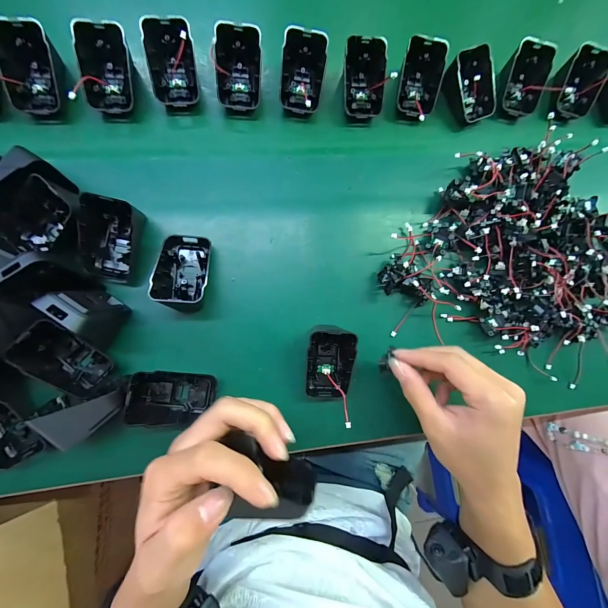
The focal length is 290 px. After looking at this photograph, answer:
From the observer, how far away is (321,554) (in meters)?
0.299

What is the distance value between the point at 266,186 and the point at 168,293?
0.467 ft

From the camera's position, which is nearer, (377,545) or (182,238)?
(182,238)

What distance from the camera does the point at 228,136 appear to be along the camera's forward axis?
31.0cm

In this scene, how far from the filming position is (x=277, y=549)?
0.301 metres

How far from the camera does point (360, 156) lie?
32.0 centimetres

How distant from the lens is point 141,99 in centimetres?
29.9

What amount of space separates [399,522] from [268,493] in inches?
13.03

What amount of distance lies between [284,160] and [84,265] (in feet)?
0.703

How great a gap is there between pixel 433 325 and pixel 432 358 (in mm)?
73

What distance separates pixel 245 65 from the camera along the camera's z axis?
0.991 ft

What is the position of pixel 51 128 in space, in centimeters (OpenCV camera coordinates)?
(-24.4, -17.0, 28.2)

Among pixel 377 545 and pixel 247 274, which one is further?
pixel 377 545

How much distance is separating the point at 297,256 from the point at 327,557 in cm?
30.8

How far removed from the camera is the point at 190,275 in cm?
28.0

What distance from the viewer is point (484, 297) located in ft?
0.983

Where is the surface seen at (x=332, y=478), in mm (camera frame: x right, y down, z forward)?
(39, 232, 388)

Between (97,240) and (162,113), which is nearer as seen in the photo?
(97,240)

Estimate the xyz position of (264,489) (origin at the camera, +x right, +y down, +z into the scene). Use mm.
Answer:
(-22, 104, 163)

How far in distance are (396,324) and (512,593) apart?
9.55 inches

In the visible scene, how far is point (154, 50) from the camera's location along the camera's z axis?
0.275 meters

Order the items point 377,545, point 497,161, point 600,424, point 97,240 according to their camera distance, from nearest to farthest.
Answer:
point 97,240 → point 497,161 → point 377,545 → point 600,424

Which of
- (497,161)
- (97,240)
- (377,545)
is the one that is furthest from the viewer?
(377,545)
